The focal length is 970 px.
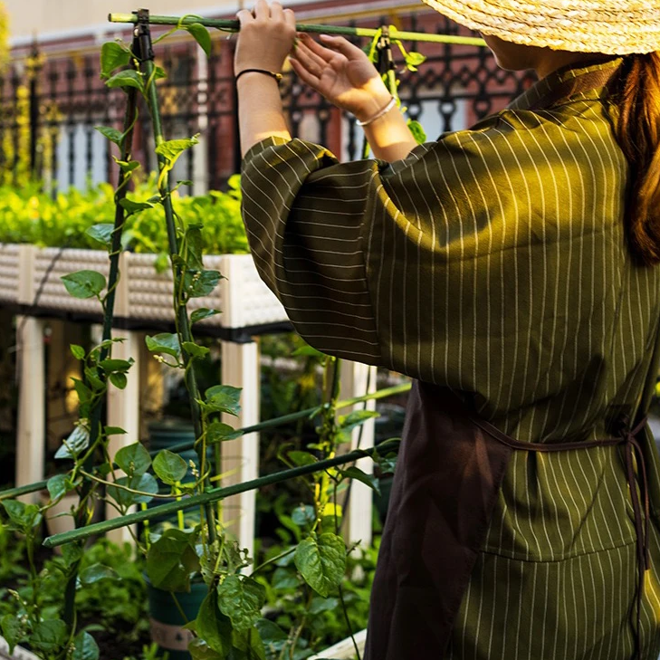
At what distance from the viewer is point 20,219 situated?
3602mm

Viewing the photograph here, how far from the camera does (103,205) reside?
11.1ft

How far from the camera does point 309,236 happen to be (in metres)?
1.21

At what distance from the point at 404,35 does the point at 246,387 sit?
48.4 inches

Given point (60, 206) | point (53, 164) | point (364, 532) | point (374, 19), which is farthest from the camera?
point (374, 19)

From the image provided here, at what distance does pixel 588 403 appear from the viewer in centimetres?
126

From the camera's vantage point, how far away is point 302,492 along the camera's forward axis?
3577 millimetres

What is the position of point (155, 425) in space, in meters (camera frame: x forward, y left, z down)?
(3.48, 0.62, 0.34)

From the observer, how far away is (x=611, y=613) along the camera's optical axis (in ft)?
4.28

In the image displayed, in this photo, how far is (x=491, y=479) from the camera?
1.22 meters

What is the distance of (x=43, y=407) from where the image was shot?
357cm

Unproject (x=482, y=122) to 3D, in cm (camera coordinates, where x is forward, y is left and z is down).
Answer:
(122, -19, -26)

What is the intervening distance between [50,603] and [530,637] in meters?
2.23

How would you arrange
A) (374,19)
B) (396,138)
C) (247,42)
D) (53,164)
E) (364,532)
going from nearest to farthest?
(247,42)
(396,138)
(364,532)
(53,164)
(374,19)

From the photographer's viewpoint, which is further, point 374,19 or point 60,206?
point 374,19

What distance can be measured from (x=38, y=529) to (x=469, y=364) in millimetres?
2787

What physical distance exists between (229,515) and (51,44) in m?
14.1

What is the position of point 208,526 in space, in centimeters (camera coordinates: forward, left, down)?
(148, 18, 30)

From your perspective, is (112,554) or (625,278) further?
(112,554)

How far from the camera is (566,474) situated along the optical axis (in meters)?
1.26

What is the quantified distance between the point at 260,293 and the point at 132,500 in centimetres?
127

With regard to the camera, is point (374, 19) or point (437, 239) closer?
point (437, 239)

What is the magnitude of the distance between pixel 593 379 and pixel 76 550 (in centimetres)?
89
